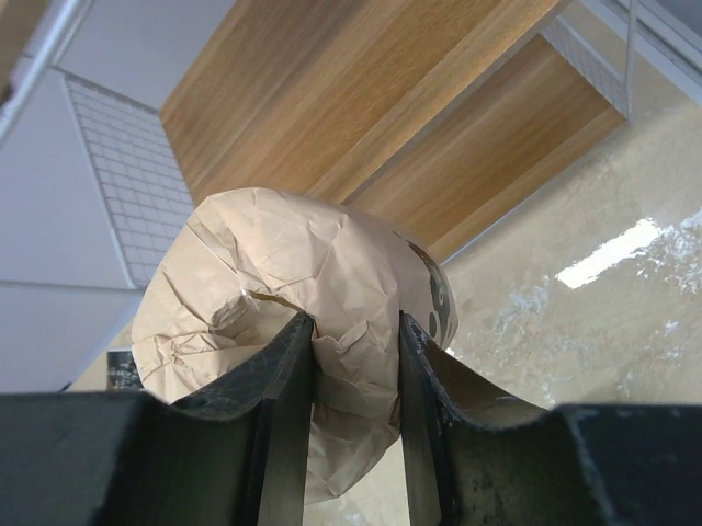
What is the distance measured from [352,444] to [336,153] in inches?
6.83

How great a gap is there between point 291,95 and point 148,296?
177mm

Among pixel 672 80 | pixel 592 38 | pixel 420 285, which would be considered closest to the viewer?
pixel 420 285

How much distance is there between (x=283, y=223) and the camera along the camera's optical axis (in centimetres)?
13.9

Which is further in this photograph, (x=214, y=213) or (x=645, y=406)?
(x=214, y=213)

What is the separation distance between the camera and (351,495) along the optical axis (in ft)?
1.706

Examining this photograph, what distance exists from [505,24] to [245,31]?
191 mm

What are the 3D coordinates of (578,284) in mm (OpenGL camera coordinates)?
(208, -14, -408)

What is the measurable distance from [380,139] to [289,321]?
0.135m

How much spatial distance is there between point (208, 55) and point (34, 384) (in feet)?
2.724

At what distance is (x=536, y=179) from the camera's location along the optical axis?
42.4 cm

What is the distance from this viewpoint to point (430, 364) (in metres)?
0.097

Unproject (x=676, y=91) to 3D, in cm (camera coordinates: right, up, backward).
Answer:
(28.0, 15.8, -37.7)

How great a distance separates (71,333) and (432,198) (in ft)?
2.224

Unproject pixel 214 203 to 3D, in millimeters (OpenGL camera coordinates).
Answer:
(-50, 23, -148)

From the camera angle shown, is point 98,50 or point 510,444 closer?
point 510,444

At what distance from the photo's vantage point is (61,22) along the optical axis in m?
0.116

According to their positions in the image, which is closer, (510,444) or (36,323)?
(510,444)

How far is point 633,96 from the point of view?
394mm

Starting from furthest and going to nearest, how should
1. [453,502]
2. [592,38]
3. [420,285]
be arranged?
[592,38] → [420,285] → [453,502]

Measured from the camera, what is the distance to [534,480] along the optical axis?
1.53 inches

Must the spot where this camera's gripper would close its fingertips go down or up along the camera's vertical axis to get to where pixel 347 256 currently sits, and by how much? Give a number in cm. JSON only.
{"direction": "up", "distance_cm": 2.2}

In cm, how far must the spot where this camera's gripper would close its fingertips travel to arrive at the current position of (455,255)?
34.1

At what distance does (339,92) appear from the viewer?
25.5 cm

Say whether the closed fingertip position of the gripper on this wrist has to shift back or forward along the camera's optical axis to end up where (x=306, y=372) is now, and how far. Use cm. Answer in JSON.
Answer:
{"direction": "back", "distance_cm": 4.8}

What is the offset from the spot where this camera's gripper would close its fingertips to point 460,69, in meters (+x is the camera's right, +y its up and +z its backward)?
(0.052, 0.118, -0.065)

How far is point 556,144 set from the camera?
414mm
